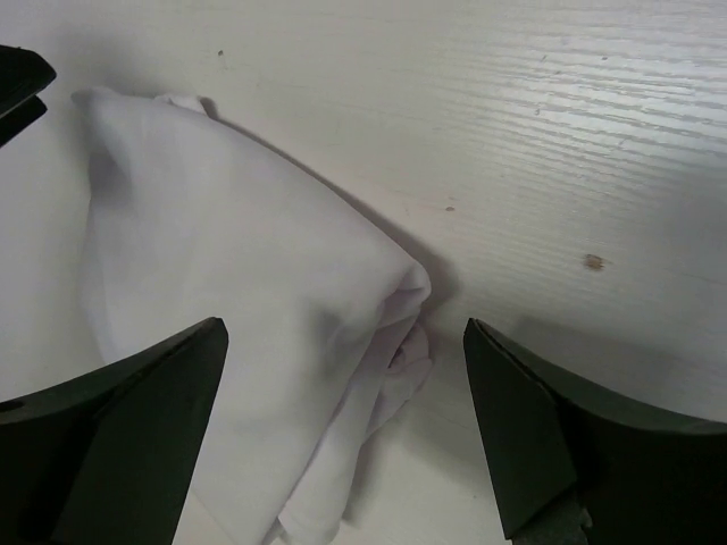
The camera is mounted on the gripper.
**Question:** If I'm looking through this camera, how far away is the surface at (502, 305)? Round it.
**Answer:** Approximately 7 in

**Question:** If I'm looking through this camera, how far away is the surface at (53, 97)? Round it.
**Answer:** Approximately 14 in

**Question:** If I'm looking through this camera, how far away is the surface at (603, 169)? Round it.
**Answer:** Approximately 6 in

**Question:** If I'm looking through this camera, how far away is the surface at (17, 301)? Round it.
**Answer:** Approximately 19 in

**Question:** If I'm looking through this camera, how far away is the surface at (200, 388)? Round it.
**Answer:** Approximately 5 in

